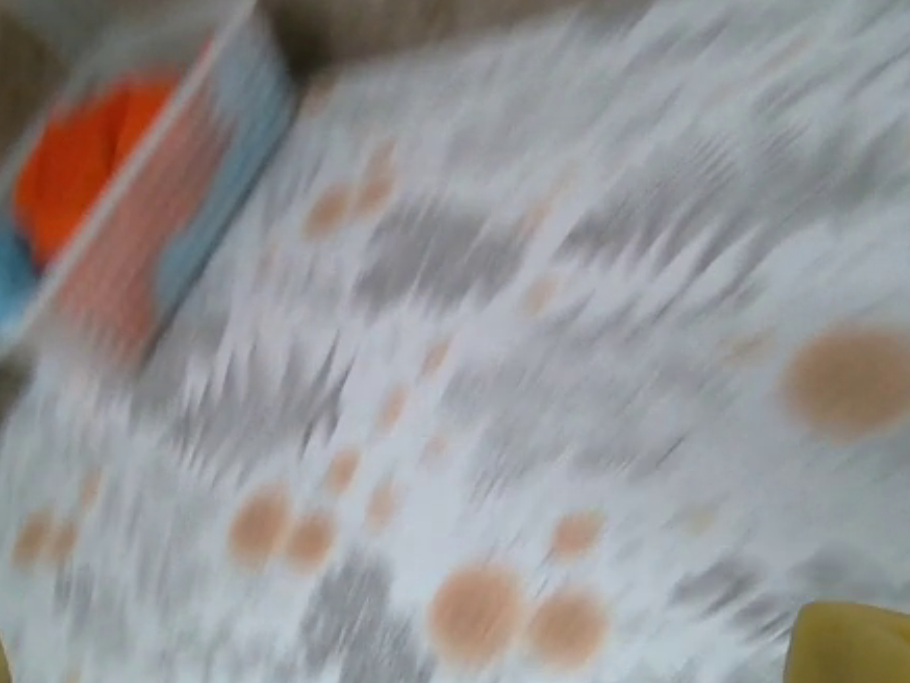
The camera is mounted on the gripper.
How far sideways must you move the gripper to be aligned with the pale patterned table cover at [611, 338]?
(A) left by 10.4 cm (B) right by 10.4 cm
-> (B)
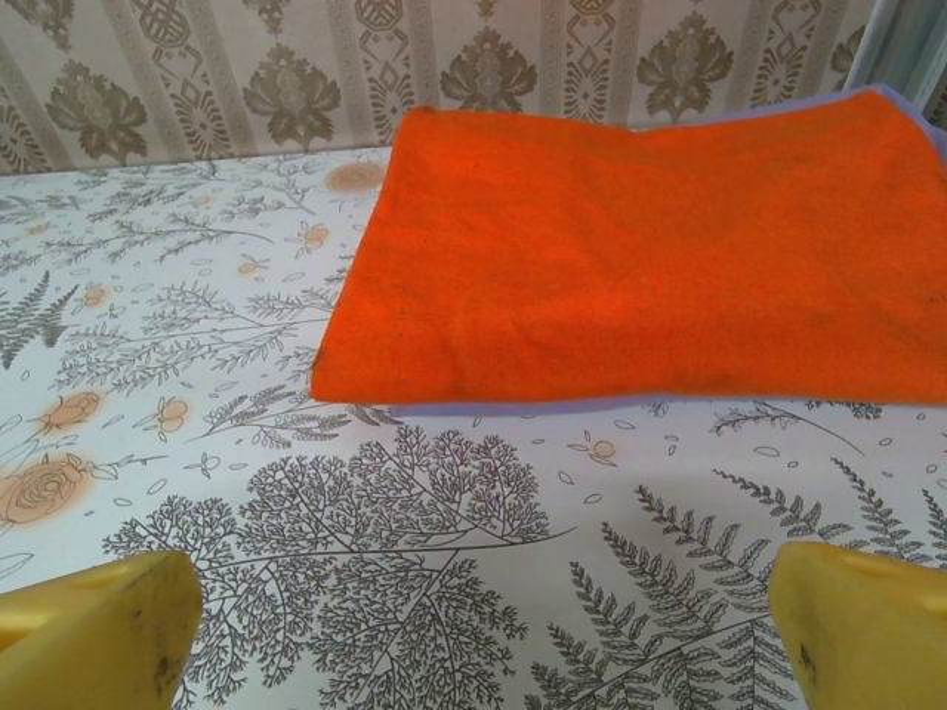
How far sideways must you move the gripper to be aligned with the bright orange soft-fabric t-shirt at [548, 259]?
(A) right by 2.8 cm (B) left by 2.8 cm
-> (A)
